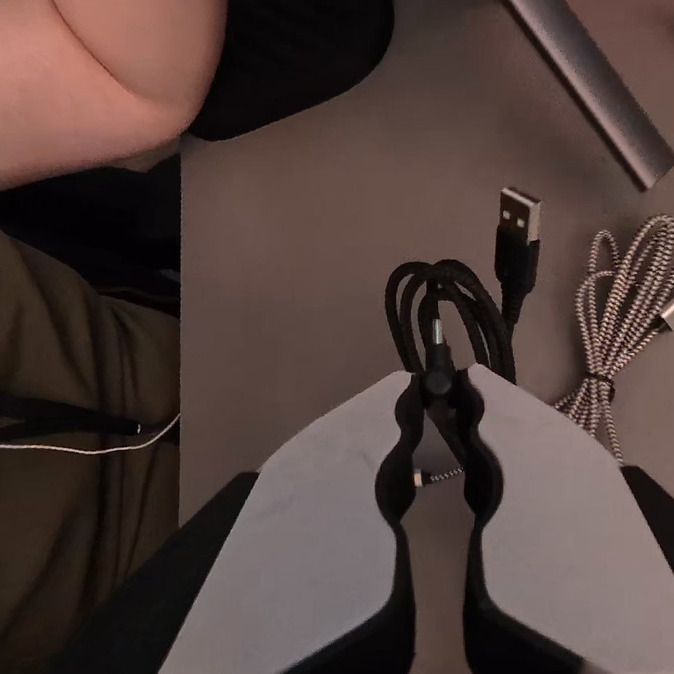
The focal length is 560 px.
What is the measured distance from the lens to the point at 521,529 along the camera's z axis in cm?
7.7

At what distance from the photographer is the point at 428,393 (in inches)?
5.06

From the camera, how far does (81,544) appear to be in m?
0.39

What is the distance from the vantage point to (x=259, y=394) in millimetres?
383

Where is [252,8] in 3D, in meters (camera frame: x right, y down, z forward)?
(-0.053, -0.235, 0.470)

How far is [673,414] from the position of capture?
0.800ft

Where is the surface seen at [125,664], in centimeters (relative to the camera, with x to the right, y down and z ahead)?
(-2.4, 3.9, 6.7)

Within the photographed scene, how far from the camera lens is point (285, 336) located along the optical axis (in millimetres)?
386

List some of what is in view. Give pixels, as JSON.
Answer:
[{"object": "black-and-white braided cable", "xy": [625, 304]}, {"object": "bundled black cable", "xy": [447, 312]}]

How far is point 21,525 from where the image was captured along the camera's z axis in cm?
37.1

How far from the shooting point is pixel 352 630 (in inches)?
2.59
